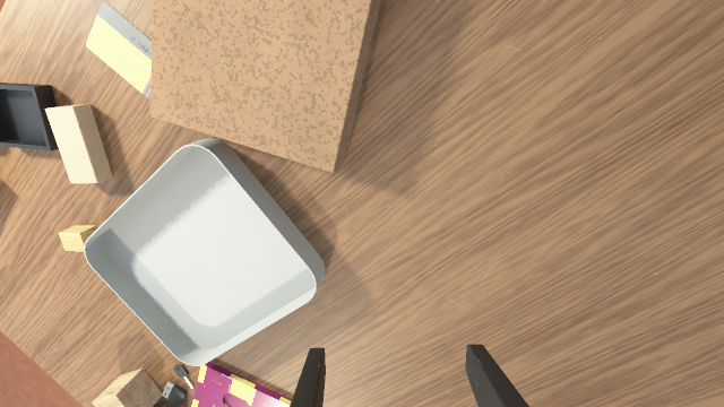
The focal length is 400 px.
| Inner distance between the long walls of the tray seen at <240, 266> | 20 cm |
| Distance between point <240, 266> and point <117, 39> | 27 cm |
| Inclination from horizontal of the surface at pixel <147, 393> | 90° |
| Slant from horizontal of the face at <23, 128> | 0° |
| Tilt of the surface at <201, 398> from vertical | 90° |
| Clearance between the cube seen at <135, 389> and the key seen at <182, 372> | 5 cm |
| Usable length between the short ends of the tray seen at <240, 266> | 24 cm |
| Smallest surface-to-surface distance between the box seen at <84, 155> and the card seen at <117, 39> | 5 cm |
